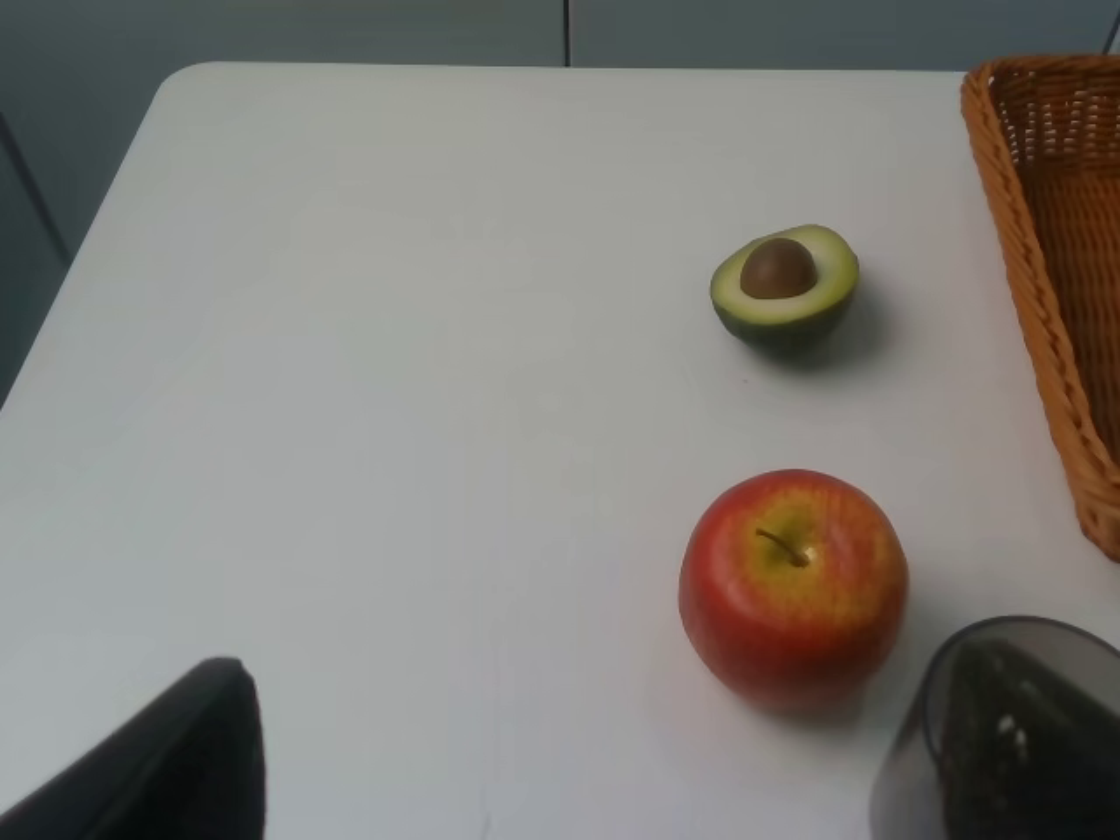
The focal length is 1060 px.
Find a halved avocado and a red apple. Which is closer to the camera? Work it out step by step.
Halved avocado: pixel (786, 282), depth: about 47.1 cm
Red apple: pixel (791, 587), depth: about 34.7 cm
Compare the depths: 34.7 < 47.1
Closer to the camera: red apple
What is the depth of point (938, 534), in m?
0.438
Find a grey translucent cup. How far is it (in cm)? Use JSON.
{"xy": [1007, 737], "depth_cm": 9.6}
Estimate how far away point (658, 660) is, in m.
0.402
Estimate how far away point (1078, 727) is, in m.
0.087
